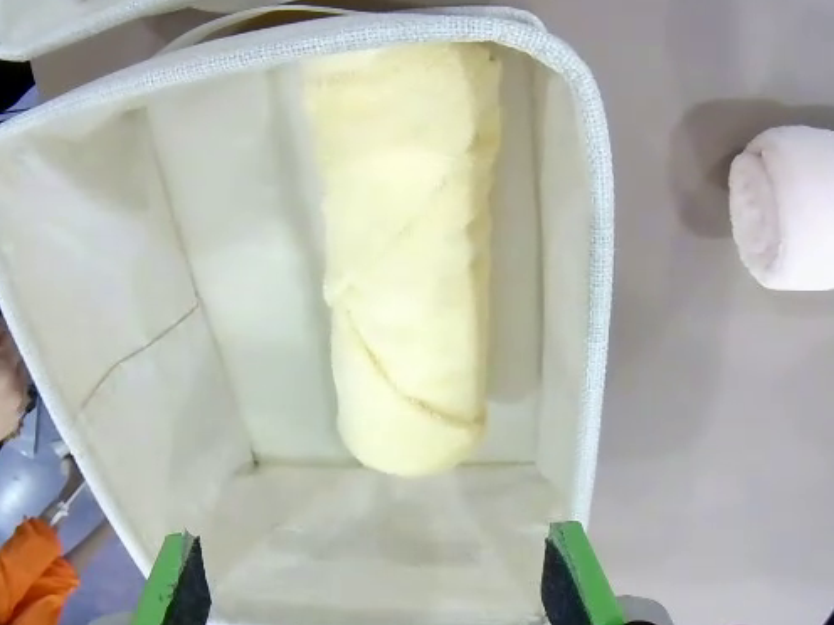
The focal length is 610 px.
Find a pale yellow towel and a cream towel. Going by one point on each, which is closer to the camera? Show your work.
Pale yellow towel: at (401, 264), depth ≈ 24.0 cm
Cream towel: at (821, 212), depth ≈ 19.9 cm
Compare the depths: 19.9 < 24.0
Answer: cream towel
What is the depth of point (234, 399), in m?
0.39
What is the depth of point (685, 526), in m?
0.40
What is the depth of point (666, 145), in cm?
26.2
